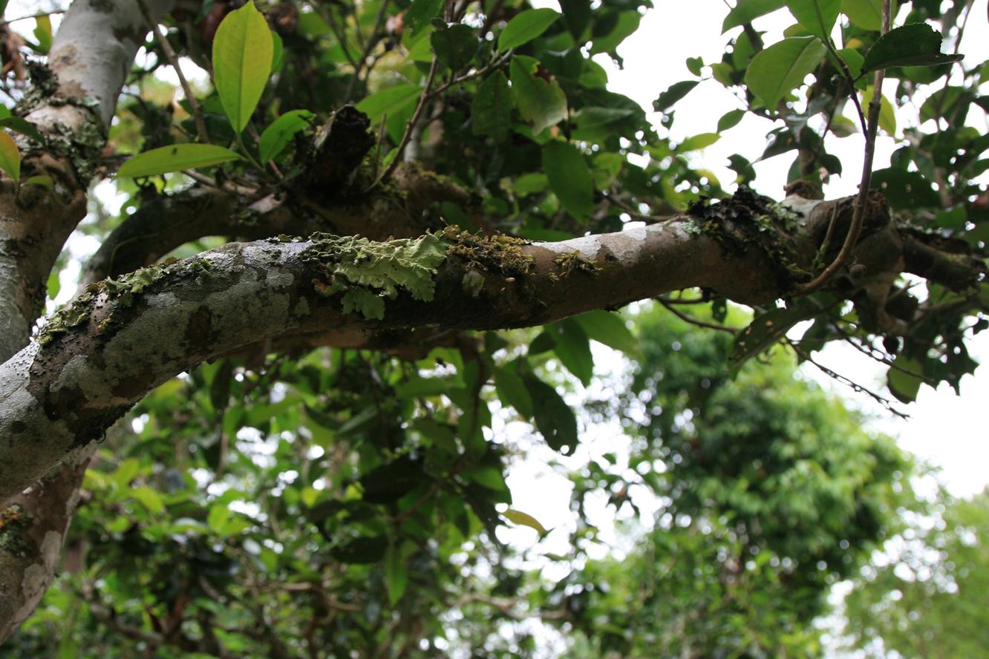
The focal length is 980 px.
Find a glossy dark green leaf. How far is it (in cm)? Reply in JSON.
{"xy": [175, 159], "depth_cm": 59.2}
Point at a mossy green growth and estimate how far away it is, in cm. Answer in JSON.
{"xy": [377, 269], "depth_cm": 53.2}
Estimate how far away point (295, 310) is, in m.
0.53
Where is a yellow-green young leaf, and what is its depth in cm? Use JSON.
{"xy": [240, 63], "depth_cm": 59.5}
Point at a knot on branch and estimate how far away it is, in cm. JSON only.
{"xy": [335, 155], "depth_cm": 64.9}
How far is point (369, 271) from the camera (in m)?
0.53
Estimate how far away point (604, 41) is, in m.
0.87
